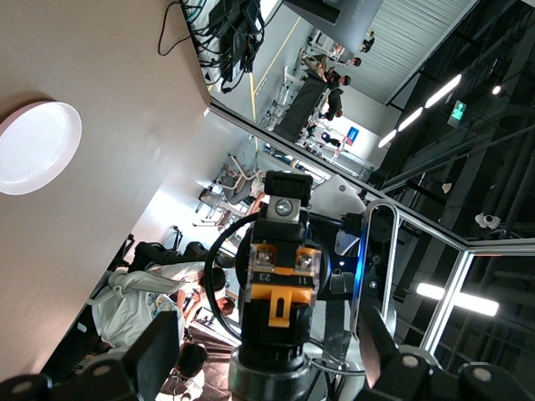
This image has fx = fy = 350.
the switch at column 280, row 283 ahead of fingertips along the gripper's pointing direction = 3.2 cm.
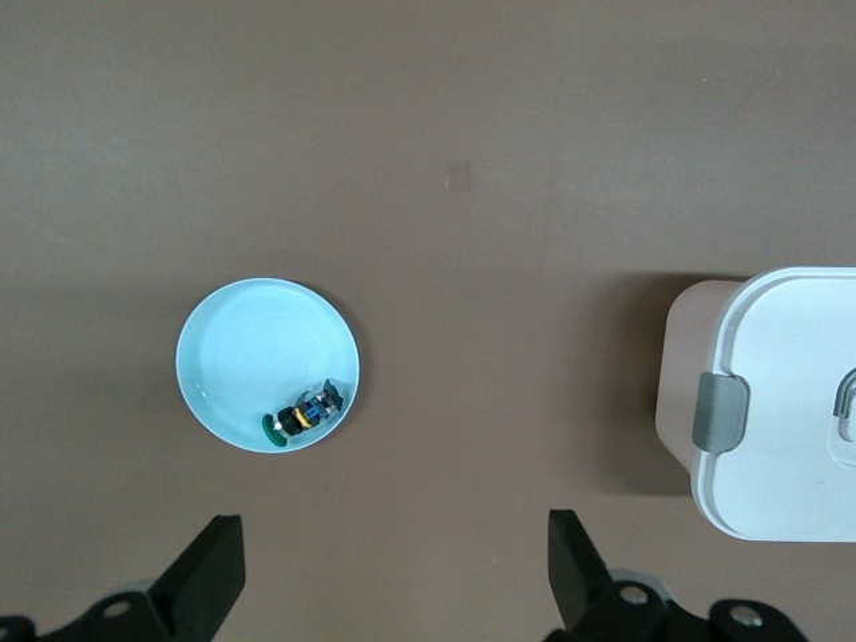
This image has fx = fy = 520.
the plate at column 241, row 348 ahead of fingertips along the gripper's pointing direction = 37.4 cm.
